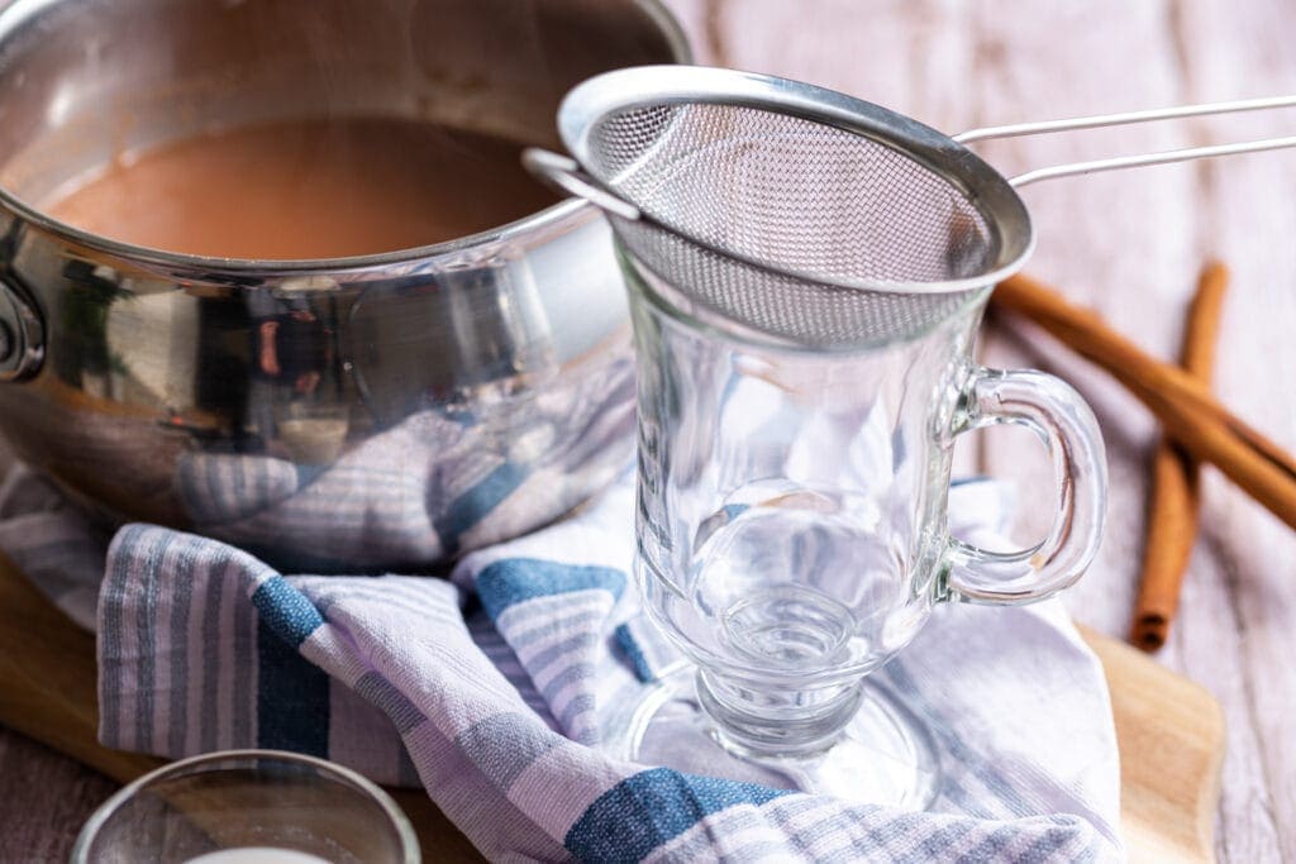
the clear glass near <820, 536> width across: 0.118m
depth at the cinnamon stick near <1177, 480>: 0.698m
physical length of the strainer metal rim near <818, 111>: 0.103m
